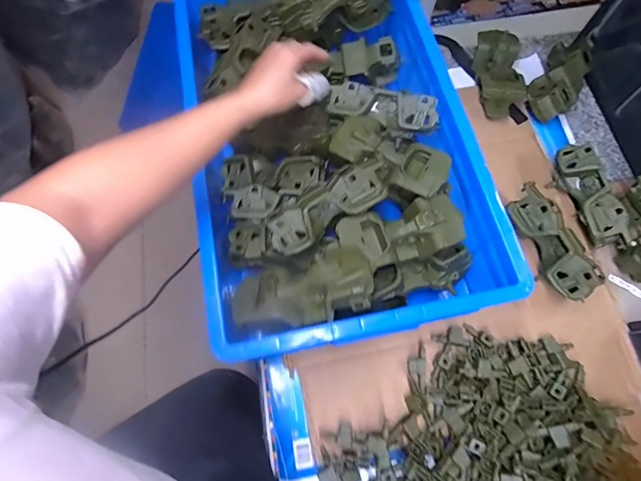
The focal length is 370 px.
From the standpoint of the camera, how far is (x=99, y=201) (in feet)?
0.976

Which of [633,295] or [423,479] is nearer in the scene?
[423,479]

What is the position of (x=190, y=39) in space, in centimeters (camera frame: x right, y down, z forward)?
(-23.5, -36.3, 65.9)

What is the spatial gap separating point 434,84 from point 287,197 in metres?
0.297

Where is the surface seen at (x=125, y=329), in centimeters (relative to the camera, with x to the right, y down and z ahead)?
(-67.8, 30.8, 127.0)

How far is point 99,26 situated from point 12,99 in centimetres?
64.2

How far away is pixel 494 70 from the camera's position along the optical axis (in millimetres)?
672

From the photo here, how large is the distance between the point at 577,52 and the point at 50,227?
837 millimetres

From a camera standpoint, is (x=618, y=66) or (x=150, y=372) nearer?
(x=618, y=66)

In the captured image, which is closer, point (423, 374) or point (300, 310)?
point (300, 310)

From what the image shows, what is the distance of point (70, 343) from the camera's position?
1122mm

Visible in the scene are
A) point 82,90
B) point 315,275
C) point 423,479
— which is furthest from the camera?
point 82,90

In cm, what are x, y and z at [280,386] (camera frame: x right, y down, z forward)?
(-6.0, 21.8, 54.9)

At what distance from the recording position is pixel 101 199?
11.74 inches

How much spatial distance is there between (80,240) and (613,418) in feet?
2.274

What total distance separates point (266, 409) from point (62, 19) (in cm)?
170.9

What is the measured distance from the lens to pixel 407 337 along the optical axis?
567 mm

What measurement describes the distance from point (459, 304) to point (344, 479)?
0.958ft

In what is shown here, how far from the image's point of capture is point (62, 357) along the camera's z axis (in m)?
1.102

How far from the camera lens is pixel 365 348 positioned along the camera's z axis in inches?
22.51

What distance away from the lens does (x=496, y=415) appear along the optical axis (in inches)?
19.48

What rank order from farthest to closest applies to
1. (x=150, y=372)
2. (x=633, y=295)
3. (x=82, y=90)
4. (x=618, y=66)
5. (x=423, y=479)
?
(x=82, y=90) > (x=150, y=372) > (x=618, y=66) > (x=633, y=295) > (x=423, y=479)

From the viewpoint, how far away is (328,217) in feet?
1.696
